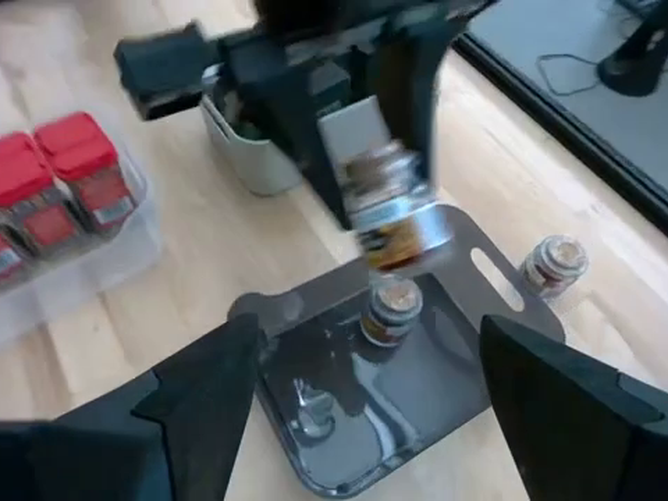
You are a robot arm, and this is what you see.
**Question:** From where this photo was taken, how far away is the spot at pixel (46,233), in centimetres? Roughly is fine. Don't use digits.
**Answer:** Thirty-six centimetres

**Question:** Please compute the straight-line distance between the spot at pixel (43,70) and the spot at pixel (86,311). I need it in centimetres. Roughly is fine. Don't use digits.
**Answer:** Thirty-three centimetres

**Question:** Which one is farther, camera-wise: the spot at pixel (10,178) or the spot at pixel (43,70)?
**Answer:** The spot at pixel (43,70)

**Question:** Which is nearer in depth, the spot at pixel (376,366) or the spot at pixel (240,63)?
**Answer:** The spot at pixel (240,63)

